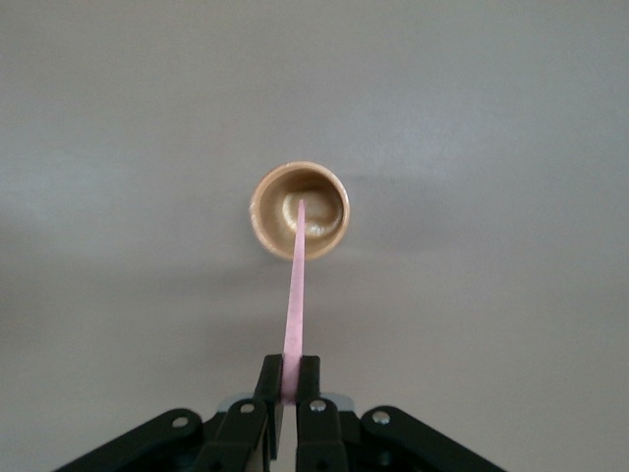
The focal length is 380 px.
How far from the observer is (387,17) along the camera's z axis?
0.404 meters

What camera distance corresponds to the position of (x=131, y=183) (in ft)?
1.465

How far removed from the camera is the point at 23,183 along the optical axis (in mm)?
458

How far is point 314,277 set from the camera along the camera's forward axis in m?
0.439

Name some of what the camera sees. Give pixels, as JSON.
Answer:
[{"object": "stick", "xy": [297, 295]}]

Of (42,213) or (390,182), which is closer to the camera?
(390,182)

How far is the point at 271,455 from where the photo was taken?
0.127 metres

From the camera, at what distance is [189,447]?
10.5 centimetres

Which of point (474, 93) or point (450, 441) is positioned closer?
point (450, 441)

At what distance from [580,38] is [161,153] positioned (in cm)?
46.8

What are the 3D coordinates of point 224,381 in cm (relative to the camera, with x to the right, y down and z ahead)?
(-11.2, 17.4, 46.1)

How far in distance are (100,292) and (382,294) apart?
1.120 feet

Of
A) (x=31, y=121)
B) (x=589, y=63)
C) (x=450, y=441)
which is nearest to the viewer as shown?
(x=450, y=441)

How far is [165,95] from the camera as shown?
0.433 meters

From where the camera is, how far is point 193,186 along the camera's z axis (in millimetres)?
441

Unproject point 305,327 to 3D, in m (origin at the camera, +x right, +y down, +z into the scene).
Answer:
(-0.014, 0.106, 0.446)

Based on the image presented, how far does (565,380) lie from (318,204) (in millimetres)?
342

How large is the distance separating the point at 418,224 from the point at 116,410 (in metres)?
0.437
